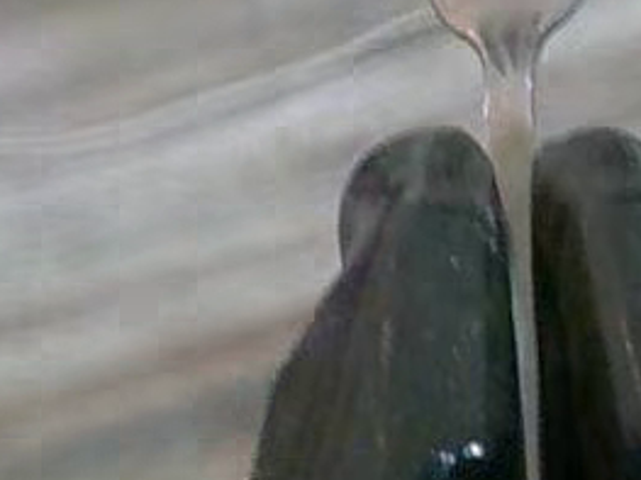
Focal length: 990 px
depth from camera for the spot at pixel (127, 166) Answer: The depth is 0.328 meters.
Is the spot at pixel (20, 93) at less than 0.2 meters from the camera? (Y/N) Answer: N
